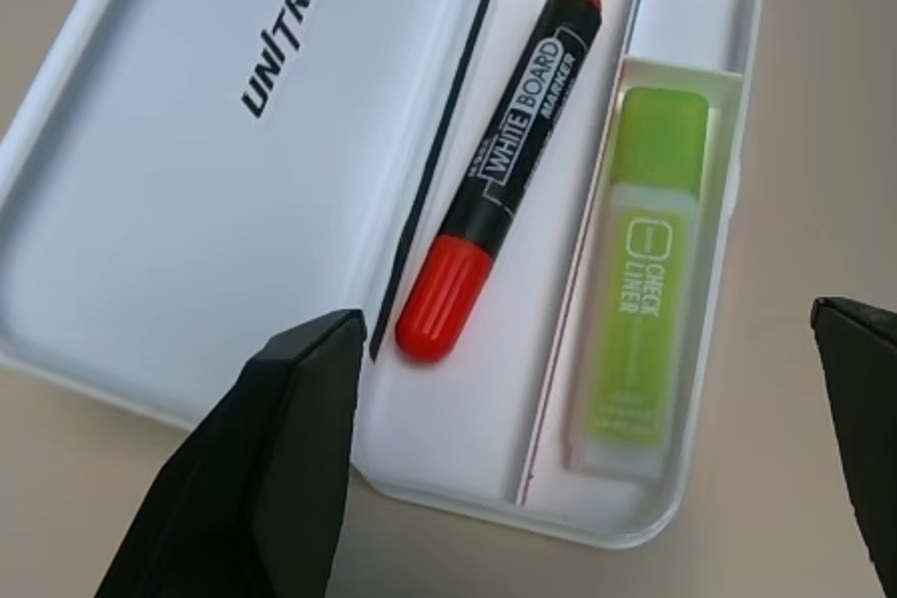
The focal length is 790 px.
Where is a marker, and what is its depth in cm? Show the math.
Pixel: (500, 179)
Endpoints: (469, 162), (524, 187)
Apparent size = sqrt((524 - 469)^2 + (187 - 162)^2) = 60 px
True size: about 1.6 cm
Depth = focal length * true size / apparent size = 790 * 1.6 / 60 = 21.1 cm
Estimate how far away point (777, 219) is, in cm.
23.3
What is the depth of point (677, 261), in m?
0.210
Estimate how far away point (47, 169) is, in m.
0.137
